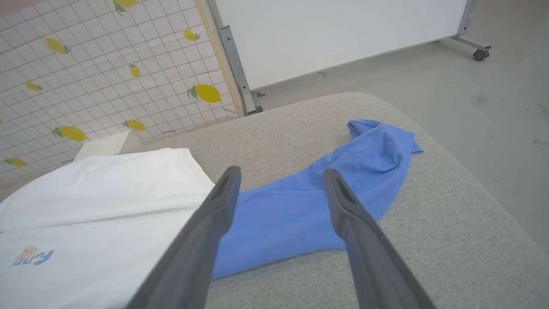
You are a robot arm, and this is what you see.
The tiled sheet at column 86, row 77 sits 71.9 centimetres from the camera.
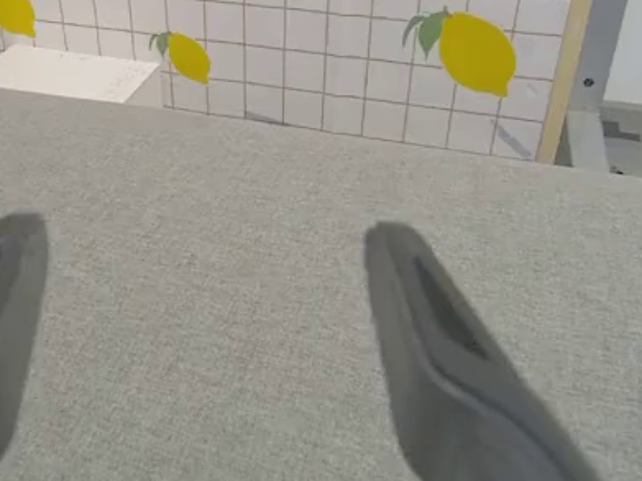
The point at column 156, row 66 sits 99.3 centimetres from the camera.
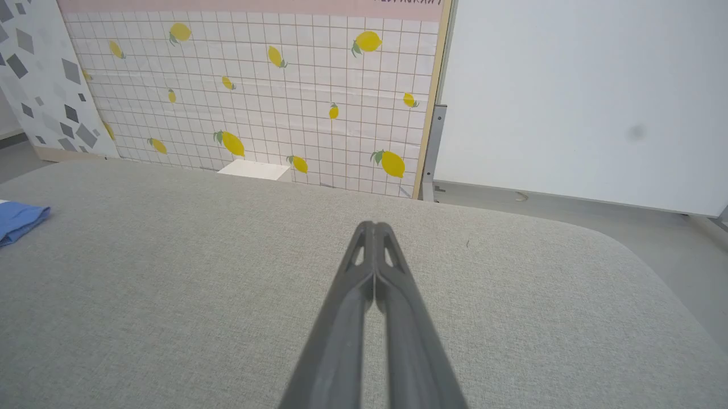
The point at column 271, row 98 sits 91.3 centimetres from the camera.
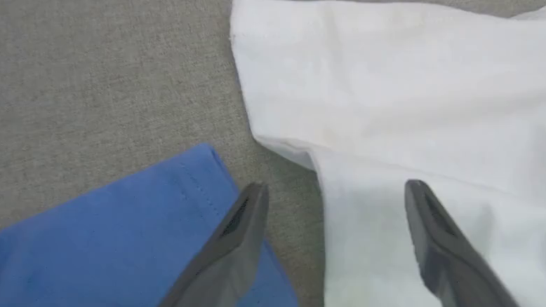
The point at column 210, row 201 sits 15.2 centimetres from the camera.
